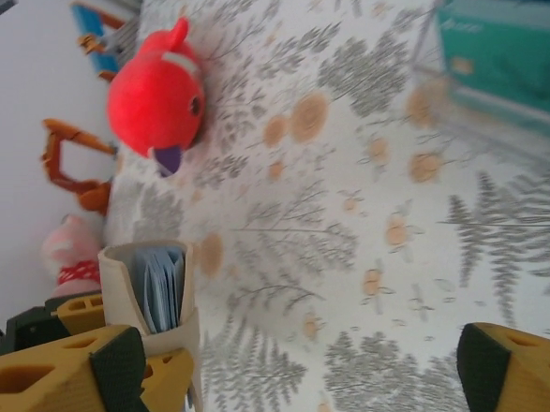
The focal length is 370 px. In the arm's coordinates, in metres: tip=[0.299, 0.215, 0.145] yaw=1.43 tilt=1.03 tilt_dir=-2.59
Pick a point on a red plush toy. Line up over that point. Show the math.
Red plush toy: pixel (155, 106)
Where the gripper would land: (493, 323)
Error right in the picture ≈ -0.251 m
Error up in the picture ≈ 0.195 m
Picture right, in the arm's axes = (cos(yaw), sin(yaw)) = (cos(1.43), sin(1.43)) = (0.140, 0.990)
Picture up, in the arm's axes = (-sin(yaw), cos(yaw)) = (-0.990, 0.140)
Move = error right * picture right + error up * picture up = -0.251 * (0.140, 0.990) + 0.195 * (-0.990, 0.140) = (-0.228, -0.221) m
Goal = tip + move = (0.299, 0.215) + (-0.228, -0.221) = (0.071, -0.006) m
Distance to move = sqrt((-0.228)^2 + (-0.221)^2) = 0.318 m
Lined up before moving (within 0.02 m)? 0.318 >= 0.02, so no
